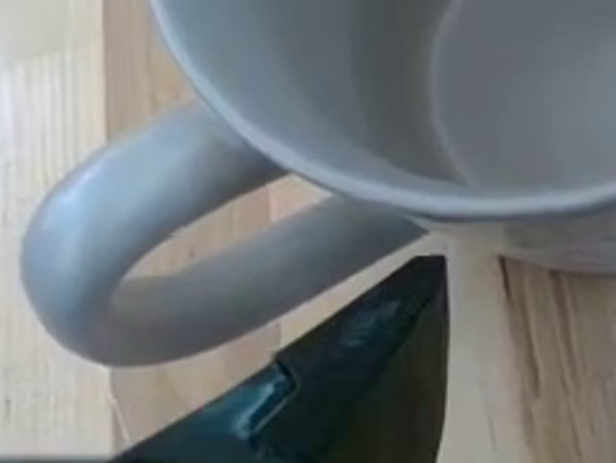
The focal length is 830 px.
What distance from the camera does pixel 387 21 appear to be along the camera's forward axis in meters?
0.162

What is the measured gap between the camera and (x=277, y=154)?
0.090m

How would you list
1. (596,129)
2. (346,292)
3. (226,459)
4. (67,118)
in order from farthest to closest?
(67,118)
(346,292)
(596,129)
(226,459)

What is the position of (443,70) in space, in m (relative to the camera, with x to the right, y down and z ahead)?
(0.029, -0.035, 0.177)

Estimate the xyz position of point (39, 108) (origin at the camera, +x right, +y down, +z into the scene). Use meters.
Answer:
(-0.070, -0.034, 0.246)

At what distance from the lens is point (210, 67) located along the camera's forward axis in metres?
0.101

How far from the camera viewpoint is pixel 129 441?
0.210m

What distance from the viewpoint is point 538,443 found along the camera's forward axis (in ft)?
0.548

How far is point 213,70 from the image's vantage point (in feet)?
0.332

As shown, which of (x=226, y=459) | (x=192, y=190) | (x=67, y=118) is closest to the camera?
(x=226, y=459)

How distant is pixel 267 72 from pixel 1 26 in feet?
0.552

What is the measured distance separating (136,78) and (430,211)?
16.6 centimetres

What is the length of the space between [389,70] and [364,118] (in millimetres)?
23

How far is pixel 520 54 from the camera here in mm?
173

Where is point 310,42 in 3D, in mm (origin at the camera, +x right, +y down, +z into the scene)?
(1, -30, 135)

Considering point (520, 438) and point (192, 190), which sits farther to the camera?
point (520, 438)

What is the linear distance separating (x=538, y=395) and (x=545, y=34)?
76 mm

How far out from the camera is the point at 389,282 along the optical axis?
98 millimetres

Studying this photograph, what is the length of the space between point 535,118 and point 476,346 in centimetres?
5.0

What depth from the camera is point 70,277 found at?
0.108 metres

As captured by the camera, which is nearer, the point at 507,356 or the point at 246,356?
the point at 507,356

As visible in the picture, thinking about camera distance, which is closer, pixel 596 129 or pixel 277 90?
pixel 277 90

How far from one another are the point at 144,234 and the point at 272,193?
0.104 metres
